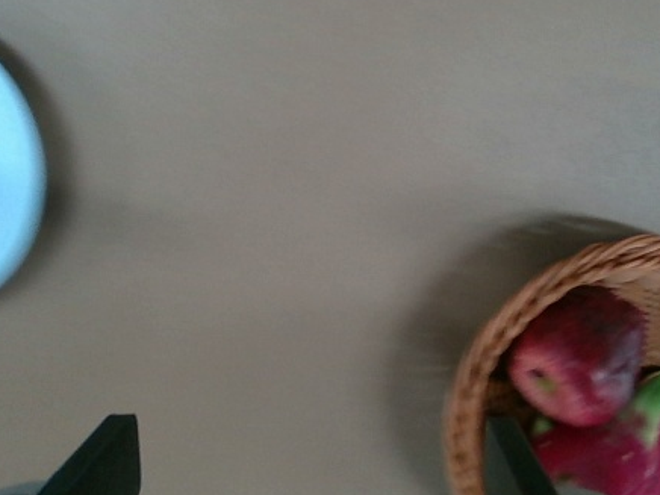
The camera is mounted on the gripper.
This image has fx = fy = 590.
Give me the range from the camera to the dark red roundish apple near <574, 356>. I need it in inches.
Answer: That's 13.0 inches.
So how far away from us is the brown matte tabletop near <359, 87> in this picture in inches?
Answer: That's 14.7 inches.
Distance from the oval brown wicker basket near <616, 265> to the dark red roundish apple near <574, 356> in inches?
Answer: Roughly 2.3 inches in a straight line.
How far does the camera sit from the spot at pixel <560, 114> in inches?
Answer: Somewhere near 15.0 inches.
